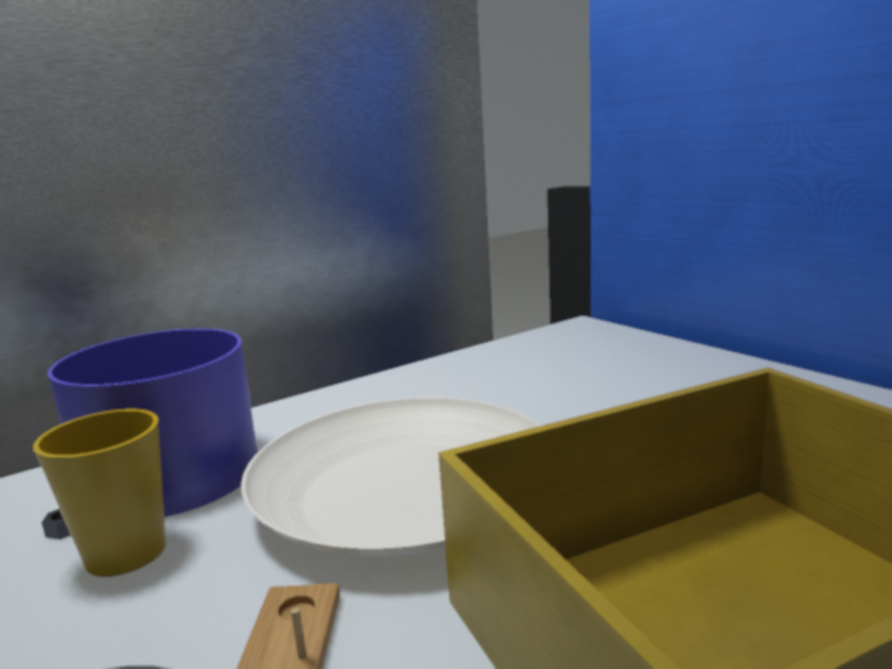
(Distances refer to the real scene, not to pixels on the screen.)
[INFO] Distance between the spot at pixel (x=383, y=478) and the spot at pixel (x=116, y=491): 206 millimetres
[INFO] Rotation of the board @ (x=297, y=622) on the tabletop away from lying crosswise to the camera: 89°
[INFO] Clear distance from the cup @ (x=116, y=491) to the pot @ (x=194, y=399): 6 millimetres
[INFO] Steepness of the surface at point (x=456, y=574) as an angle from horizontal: 90°
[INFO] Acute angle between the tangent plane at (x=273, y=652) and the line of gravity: 90°
